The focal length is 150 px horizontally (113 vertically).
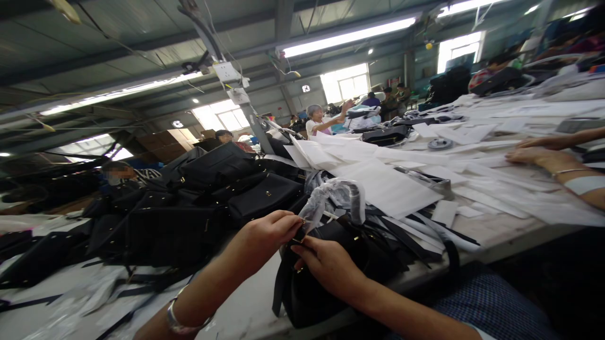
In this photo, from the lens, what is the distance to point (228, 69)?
68.0 centimetres

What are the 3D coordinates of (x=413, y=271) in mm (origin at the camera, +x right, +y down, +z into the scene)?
(260, 303, 331)

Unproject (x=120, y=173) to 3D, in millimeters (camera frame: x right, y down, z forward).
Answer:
(-2382, 50, 1958)

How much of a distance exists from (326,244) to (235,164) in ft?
1.899

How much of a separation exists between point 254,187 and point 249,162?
184 millimetres

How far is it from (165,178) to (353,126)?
2.065 metres

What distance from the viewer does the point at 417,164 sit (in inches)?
24.92

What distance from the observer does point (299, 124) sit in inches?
179.14

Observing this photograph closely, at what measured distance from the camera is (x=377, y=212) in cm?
49.9

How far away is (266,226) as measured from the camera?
0.201 m

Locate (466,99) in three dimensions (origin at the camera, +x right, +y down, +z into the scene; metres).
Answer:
(1.818, -1.026, 1.586)

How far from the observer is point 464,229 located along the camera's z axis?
402mm

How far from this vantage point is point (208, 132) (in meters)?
6.761

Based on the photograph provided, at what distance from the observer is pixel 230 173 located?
64.2cm

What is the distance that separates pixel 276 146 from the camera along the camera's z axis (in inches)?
36.71
